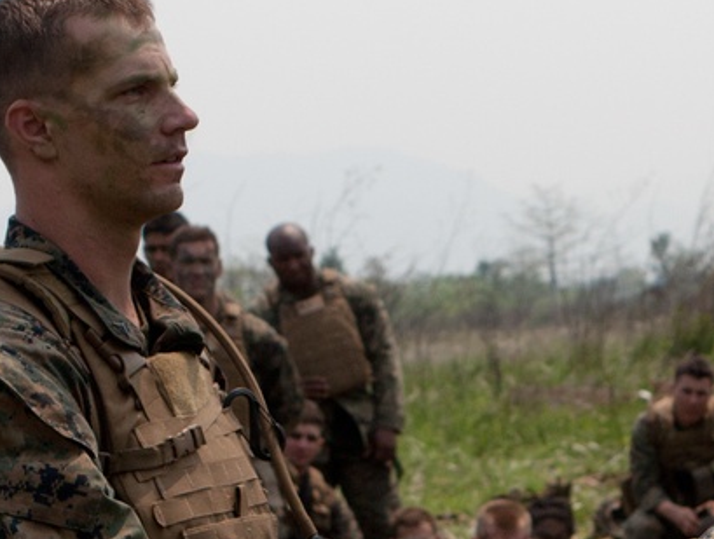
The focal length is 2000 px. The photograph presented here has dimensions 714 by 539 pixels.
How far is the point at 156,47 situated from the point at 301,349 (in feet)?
26.3

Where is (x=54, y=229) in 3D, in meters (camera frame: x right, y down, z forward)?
(-0.47, -0.06, 3.13)

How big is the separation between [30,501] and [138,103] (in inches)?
27.2

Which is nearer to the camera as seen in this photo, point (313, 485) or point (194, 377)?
point (194, 377)

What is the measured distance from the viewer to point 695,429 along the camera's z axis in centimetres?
1169

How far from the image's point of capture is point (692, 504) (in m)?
11.7

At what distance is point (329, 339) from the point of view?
36.5 ft

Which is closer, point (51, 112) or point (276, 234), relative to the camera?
point (51, 112)

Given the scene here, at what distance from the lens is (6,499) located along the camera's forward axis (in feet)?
8.94

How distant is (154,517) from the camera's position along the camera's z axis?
292cm

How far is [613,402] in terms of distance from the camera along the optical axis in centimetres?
1884

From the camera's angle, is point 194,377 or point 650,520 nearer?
point 194,377

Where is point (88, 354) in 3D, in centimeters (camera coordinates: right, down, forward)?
(-40, 13, 299)

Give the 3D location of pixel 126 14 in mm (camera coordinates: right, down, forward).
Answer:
(-356, -393, 3152)

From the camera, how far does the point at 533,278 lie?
28.2 meters

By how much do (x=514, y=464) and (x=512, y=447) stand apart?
82 centimetres

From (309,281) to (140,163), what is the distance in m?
8.18

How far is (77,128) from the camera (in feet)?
10.2

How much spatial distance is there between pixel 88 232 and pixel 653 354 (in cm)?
1823

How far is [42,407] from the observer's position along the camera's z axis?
2.77 m

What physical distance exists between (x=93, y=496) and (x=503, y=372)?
1801 centimetres
